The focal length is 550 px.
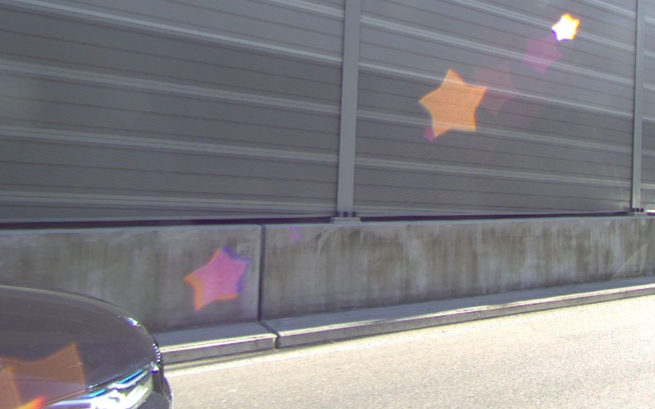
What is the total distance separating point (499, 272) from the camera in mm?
6603

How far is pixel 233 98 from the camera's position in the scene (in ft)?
17.3

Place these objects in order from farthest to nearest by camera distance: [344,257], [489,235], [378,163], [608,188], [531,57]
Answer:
[608,188]
[531,57]
[489,235]
[378,163]
[344,257]

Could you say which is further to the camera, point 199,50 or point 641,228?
point 641,228

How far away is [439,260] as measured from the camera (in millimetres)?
6230

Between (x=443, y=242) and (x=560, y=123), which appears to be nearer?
(x=443, y=242)

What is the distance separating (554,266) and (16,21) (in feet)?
21.2

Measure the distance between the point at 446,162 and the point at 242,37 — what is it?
273cm

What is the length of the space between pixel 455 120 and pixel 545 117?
1.57m

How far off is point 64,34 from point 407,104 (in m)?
3.46

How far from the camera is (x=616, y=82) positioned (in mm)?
7806

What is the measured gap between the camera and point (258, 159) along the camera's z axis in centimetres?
534

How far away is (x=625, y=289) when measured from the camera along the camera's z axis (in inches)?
275

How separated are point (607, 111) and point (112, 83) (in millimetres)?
6656

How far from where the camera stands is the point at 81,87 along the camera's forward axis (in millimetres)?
4683

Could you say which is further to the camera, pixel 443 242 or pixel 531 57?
pixel 531 57

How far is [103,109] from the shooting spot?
15.7ft

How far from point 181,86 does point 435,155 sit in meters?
2.92

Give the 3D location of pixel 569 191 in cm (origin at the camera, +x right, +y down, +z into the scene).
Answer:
(341, -17, 746)

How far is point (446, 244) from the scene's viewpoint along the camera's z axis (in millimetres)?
6207

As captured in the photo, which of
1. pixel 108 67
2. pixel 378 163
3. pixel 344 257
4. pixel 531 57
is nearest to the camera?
pixel 108 67

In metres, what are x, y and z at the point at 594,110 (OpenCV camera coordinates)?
(3.85, -1.30, 7.60)

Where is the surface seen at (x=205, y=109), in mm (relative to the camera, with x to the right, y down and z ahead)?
(-1135, -857, 5148)
